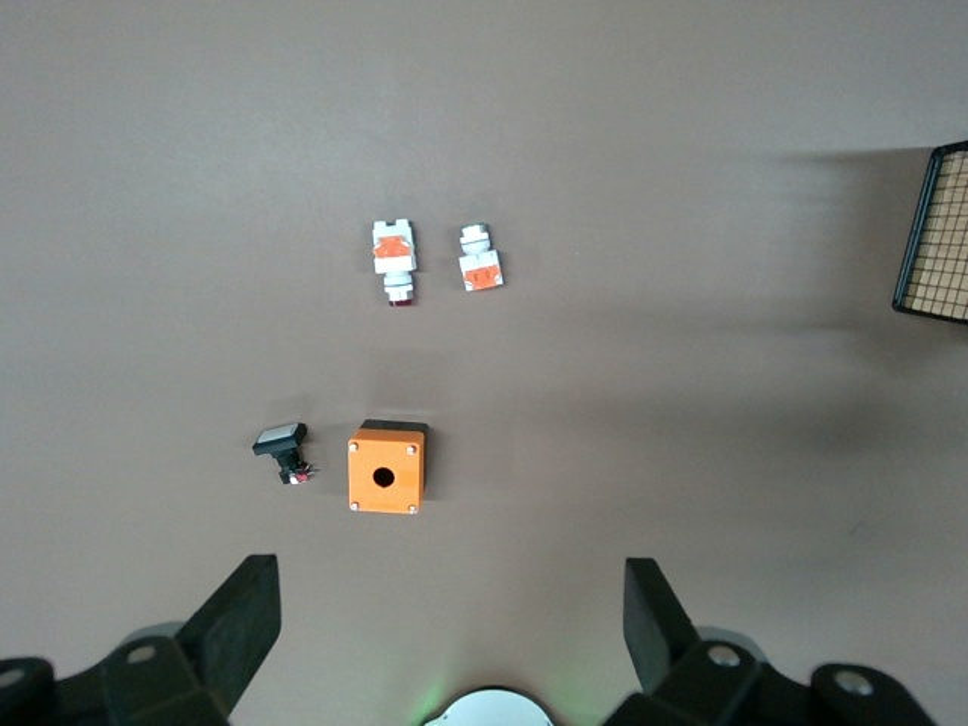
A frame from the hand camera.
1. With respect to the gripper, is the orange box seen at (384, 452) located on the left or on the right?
left
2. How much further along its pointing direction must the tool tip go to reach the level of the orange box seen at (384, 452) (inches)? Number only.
16.3
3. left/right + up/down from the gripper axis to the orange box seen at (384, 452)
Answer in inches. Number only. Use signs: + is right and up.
(-3.7, -2.2)
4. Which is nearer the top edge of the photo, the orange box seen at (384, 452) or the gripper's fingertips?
the orange box seen at (384, 452)
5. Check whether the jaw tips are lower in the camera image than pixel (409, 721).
no
